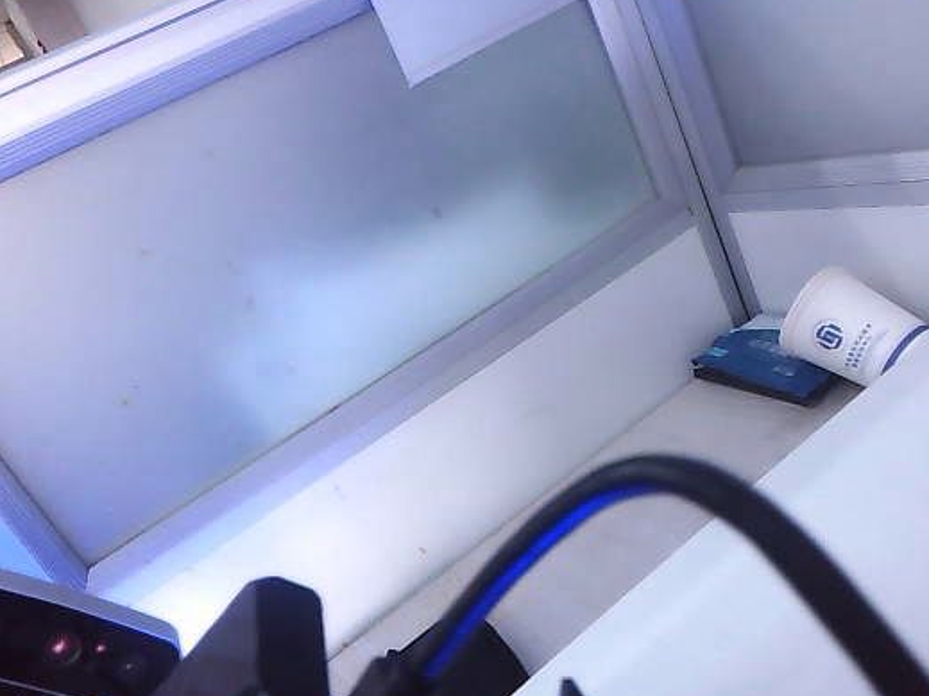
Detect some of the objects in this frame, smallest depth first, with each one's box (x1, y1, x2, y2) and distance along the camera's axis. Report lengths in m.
- white paper cup: [780, 267, 929, 385]; 0.587 m
- blue packet: [693, 318, 836, 406]; 0.688 m

